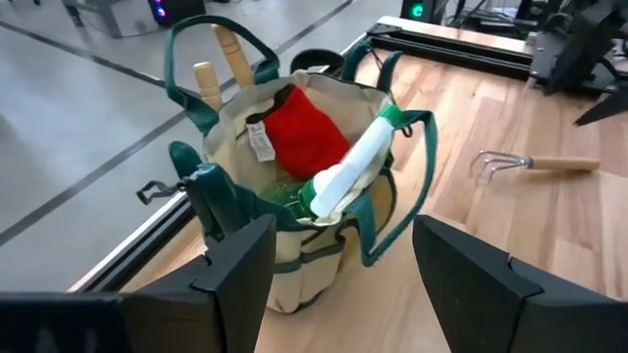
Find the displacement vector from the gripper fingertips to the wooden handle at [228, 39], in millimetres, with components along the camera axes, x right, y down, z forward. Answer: -88, -143, 170
